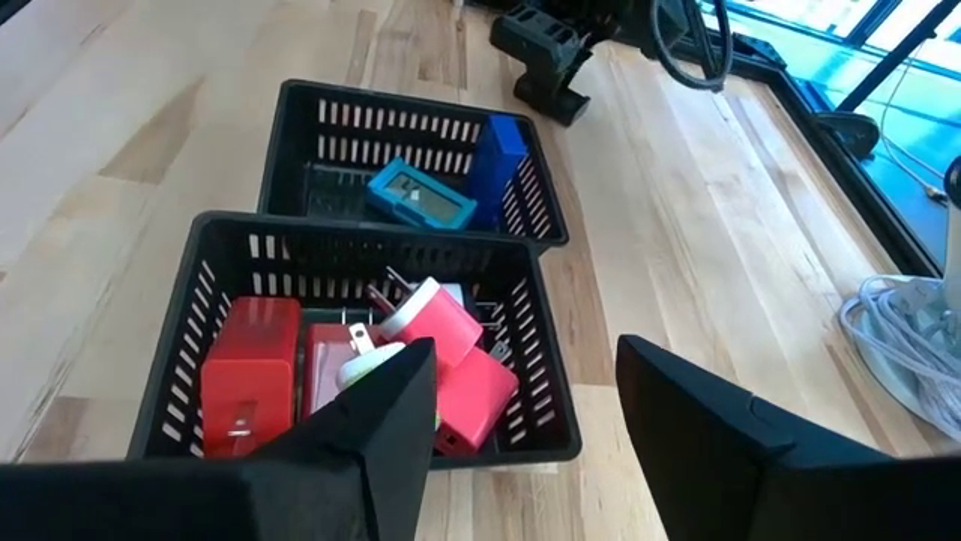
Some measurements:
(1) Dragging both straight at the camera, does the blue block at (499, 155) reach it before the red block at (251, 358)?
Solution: no
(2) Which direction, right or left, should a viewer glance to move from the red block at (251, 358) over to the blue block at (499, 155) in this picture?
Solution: right
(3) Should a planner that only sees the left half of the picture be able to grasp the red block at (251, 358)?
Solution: yes
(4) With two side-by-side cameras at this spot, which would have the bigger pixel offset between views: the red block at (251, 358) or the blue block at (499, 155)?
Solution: the red block
